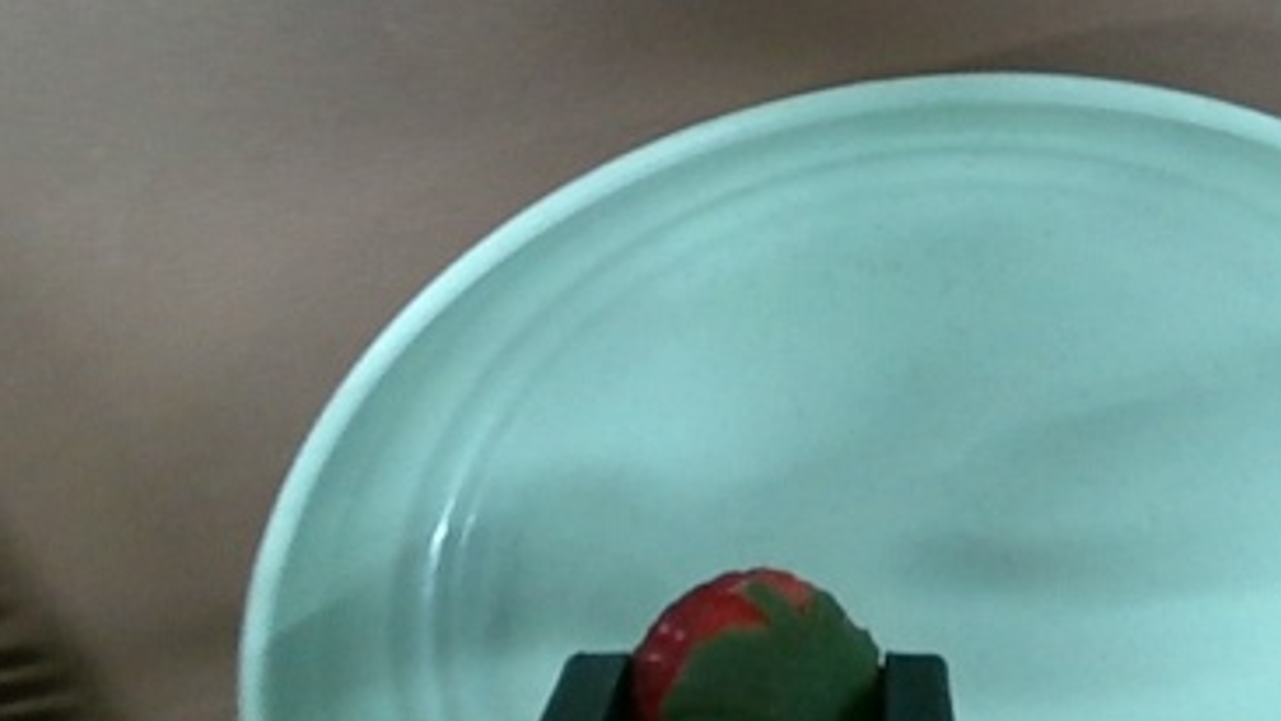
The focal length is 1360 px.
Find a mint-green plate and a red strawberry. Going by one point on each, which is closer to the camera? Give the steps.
Mint-green plate: at (1149, 407), depth ~ 18.9 cm
Red strawberry: at (750, 677), depth ~ 14.5 cm
Compare the depths: 14.5 < 18.9
Closer to the camera: red strawberry
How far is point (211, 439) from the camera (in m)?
0.197
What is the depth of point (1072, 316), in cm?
18.4
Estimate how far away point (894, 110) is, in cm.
16.2
